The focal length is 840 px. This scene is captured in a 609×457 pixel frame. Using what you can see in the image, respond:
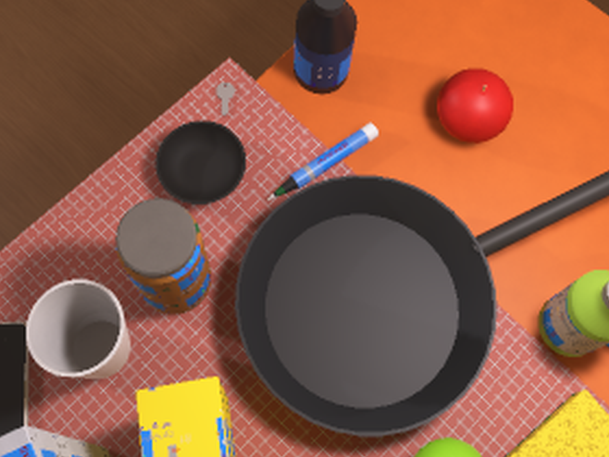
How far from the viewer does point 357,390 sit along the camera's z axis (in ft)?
2.60

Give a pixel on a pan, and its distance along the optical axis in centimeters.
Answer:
(379, 299), 81.8 centimeters

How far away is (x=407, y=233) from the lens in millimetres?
838

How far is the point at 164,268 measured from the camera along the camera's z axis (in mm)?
669

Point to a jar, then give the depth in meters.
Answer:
(164, 255), 0.672 meters

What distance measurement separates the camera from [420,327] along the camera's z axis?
81.2 cm

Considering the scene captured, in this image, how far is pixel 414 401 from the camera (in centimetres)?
78.2

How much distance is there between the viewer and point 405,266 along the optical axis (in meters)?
0.83
